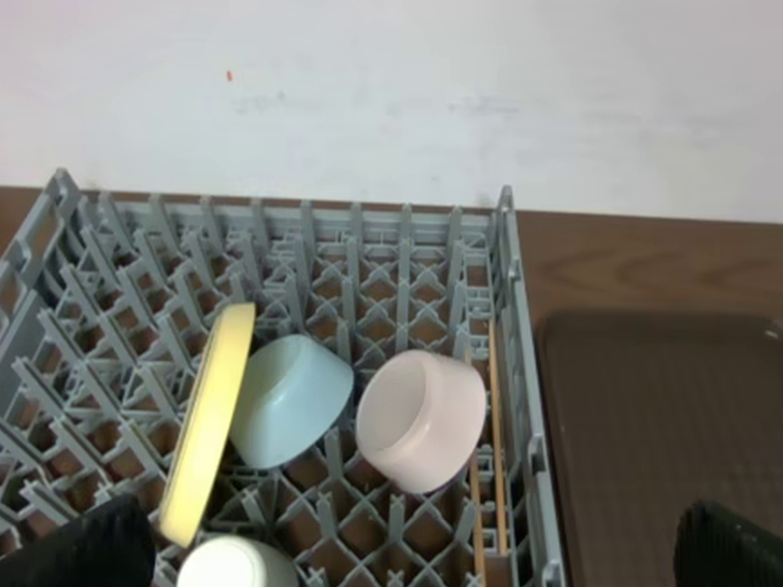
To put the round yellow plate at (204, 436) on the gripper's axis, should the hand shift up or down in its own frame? down
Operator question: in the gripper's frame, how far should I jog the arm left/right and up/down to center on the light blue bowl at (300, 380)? left: 82 millimetres, down: 164 millimetres
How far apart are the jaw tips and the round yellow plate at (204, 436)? 293 millimetres
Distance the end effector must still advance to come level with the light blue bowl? 316 millimetres
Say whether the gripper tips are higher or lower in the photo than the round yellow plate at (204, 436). lower
